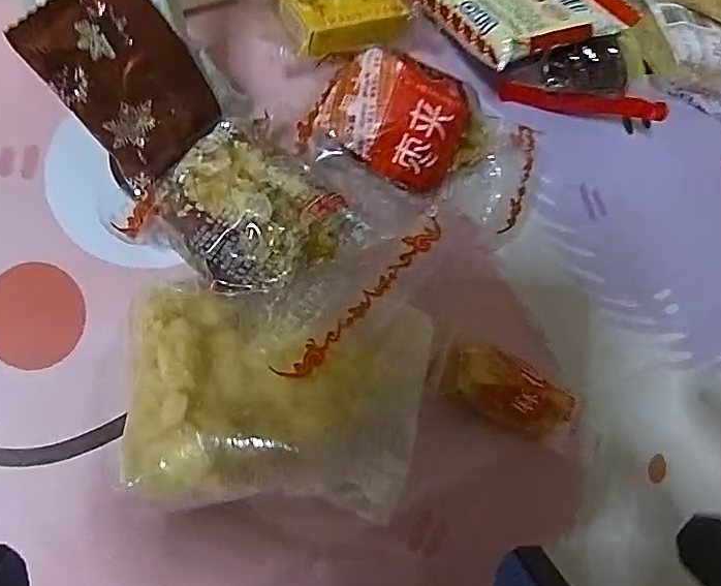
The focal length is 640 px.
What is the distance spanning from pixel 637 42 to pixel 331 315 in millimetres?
234

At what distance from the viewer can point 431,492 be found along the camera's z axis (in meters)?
0.213

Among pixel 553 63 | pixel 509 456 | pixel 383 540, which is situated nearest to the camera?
pixel 383 540

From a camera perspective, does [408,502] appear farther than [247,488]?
Yes

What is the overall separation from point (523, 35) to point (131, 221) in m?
0.153

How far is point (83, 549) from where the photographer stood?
169 mm

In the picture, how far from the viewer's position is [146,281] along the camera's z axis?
19.3 centimetres

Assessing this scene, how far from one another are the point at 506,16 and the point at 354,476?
17.4cm

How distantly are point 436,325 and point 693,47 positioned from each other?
0.649ft

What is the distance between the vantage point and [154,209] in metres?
0.179

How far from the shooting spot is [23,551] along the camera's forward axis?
6.41 inches

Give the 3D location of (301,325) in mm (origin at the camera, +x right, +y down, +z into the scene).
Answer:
(-16, 9, 169)

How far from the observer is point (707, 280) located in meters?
0.284

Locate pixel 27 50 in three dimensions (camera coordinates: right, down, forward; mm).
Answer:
(-83, -67, 142)

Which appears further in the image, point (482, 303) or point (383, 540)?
point (482, 303)

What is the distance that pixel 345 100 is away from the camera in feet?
0.675

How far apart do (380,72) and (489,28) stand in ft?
0.170

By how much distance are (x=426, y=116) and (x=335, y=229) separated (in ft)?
0.176

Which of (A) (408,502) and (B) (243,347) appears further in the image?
(A) (408,502)

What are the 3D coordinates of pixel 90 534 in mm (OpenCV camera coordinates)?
(-81, 73, 171)

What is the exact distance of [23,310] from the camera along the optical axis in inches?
6.99

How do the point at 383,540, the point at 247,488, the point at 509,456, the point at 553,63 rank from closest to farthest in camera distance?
the point at 247,488
the point at 383,540
the point at 509,456
the point at 553,63

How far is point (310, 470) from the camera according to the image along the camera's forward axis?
16.7 cm
